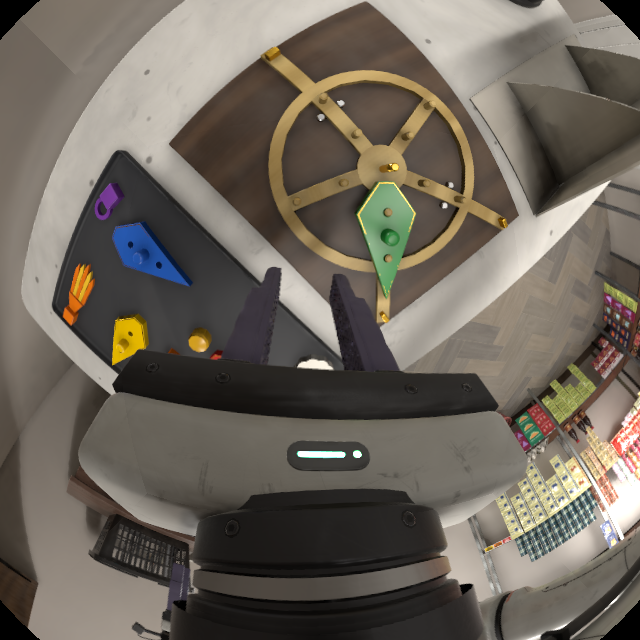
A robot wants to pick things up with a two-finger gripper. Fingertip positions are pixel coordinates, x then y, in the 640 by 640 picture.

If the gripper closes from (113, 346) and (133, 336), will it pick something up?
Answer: Yes

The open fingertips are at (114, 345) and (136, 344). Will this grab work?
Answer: Yes

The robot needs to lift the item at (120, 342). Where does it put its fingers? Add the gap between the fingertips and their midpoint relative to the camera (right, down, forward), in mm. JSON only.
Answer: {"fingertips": [[116, 335], [132, 351]], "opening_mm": 36, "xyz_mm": [-289, 35, 300]}

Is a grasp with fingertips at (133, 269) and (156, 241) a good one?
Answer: Yes

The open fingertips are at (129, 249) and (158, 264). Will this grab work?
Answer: Yes

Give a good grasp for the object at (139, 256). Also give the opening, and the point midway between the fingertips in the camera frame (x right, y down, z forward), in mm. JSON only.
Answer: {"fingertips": [[137, 241], [150, 269]], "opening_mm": 38, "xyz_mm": [-206, -76, 244]}

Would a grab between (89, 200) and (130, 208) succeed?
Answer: No

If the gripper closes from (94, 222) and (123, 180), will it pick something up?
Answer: Yes

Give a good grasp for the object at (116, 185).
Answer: [[92, 220], [127, 185]]

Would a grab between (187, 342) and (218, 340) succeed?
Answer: Yes

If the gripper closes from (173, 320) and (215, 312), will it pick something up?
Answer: No

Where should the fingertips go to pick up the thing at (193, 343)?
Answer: [[185, 327], [217, 346]]

